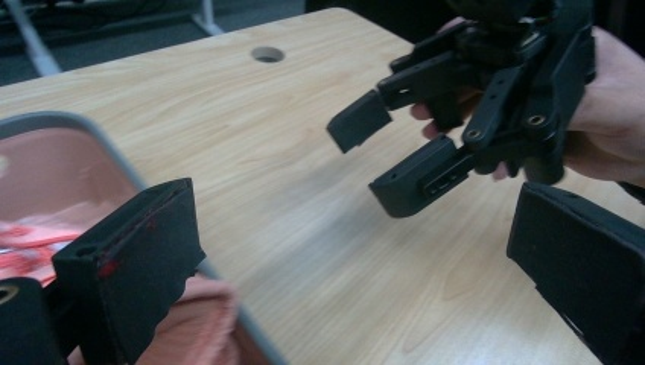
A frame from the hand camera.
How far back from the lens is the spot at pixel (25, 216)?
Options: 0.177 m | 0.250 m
0.250 m
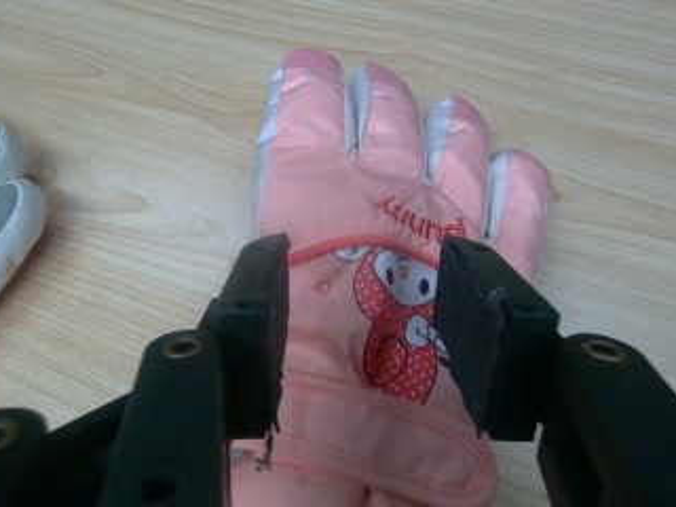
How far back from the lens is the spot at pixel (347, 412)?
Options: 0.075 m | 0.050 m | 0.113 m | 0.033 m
0.113 m
